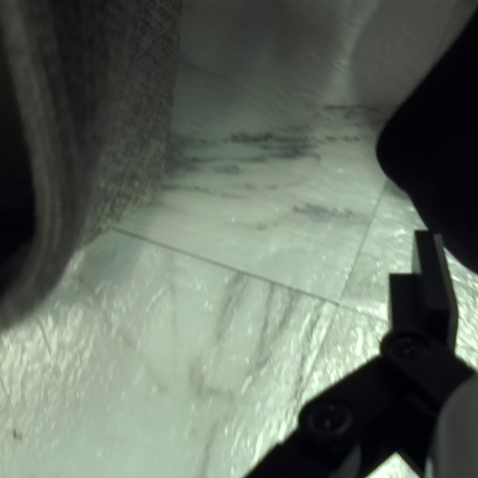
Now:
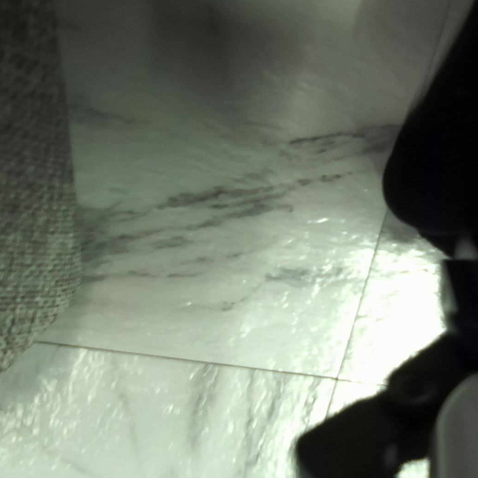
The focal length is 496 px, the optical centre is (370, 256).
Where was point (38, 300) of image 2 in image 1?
[135, 185]
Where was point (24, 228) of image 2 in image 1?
[139, 127]
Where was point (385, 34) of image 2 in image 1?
[401, 39]
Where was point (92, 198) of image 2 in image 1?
[178, 126]
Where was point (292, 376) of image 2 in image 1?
[302, 295]
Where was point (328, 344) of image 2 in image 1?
[334, 272]
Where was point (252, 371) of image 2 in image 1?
[272, 284]
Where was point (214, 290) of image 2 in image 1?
[253, 212]
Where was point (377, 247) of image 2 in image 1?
[380, 199]
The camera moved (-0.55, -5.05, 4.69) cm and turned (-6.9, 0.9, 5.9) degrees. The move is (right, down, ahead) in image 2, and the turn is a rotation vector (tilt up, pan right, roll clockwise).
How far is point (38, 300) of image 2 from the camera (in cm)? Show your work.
Same point in image 1: (135, 185)
Lens distortion: small
Without the rotation = (135, 185) rotated by (6.9, -0.9, -5.9) degrees = (111, 148)
Shift in y = 148 - 300 = -152 px
Pixels from centre = 148 - 256 = -108 px
Depth = (focal length * move down - pixels from centre * move ahead) / shift = (496 * (-5.05) - (-108) * 4.69) / (-152) = (-2504.8 - (-506.52)) / (-152) = -1998.28 / (-152) = 13.1 cm
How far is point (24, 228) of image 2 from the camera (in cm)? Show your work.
Same point in image 1: (139, 127)
Lens distortion: small
Without the rotation = (139, 127) rotated by (6.9, -0.9, -5.9) degrees = (105, 86)
Shift in y = 86 - 228 = -142 px
Pixels from centre = 86 - 256 = -170 px
Depth = (focal length * move down - pixels from centre * move ahead) / shift = (496 * (-5.05) - (-170) * 4.69) / (-142) = (-2504.8 - (-797.3)) / (-142) = -1707.5 / (-142) = 12.0 cm
